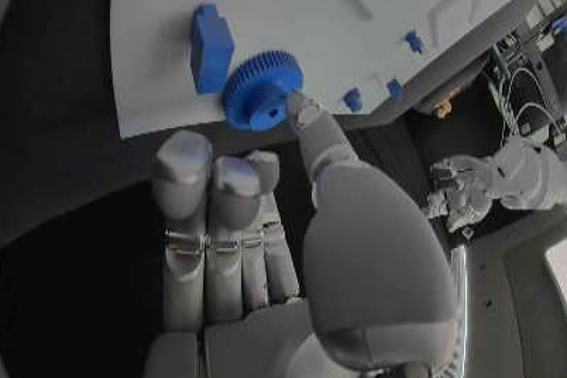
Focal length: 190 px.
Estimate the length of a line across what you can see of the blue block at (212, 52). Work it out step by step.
True size ≈ 3.1 cm
Endpoints: (212, 4), (212, 92)
Size in the image = 92 - 4 = 88 px
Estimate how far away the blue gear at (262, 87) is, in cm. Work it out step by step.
True size ≈ 5.4 cm
Endpoints: (238, 129), (283, 52)
Size in the image = √((283 - 238)² + (129 - 52)²) = 89 px
Distance = focal length × true size / size in the image = 190 × 5.4 / 89 = 11.5 cm
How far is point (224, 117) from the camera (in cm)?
13.9
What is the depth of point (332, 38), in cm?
12.0
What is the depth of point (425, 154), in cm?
241.1
